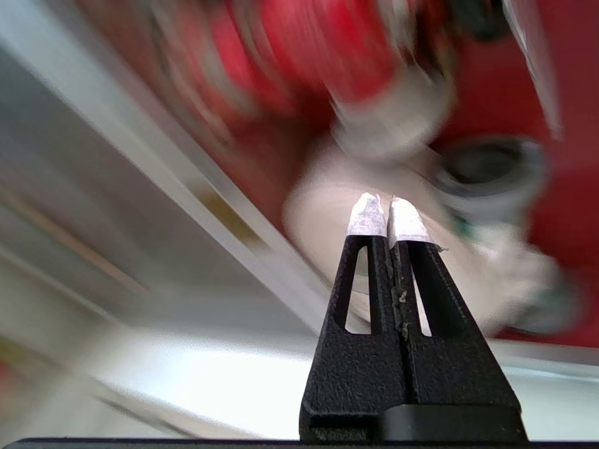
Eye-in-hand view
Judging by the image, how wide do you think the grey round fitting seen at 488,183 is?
The grey round fitting seen at 488,183: about 4.0 inches.

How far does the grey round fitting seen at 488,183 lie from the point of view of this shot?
It's 15.0 inches away.

